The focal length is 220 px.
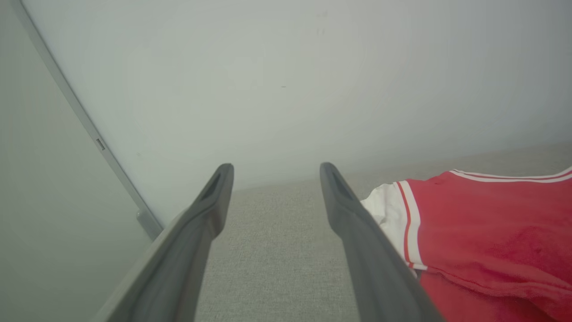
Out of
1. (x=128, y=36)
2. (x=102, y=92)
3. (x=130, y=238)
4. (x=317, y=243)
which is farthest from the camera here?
(x=130, y=238)

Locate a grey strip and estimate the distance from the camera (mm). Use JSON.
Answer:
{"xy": [90, 130], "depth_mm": 644}

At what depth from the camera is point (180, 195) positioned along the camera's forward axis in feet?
2.469

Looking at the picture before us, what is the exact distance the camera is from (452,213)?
24.6 centimetres

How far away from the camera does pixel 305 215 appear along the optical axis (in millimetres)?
336

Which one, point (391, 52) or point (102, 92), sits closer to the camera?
point (391, 52)

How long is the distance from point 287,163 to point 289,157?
0.063ft

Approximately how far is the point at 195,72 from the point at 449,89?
0.600 metres

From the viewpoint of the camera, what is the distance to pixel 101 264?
2.038 feet

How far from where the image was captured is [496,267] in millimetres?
155

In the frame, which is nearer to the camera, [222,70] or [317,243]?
[317,243]

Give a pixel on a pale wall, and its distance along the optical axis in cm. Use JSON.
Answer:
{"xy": [286, 80], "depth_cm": 52.4}

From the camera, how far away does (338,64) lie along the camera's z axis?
490 mm

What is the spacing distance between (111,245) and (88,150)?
0.301m

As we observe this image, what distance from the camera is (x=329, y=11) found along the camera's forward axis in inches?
17.65

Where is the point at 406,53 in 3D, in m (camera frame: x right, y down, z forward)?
(0.262, -0.216, 0.460)

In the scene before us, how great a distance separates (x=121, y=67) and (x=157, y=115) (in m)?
0.149

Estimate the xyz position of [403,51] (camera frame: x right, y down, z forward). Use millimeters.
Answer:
(256, -220, 460)

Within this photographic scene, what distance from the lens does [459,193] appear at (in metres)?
0.271
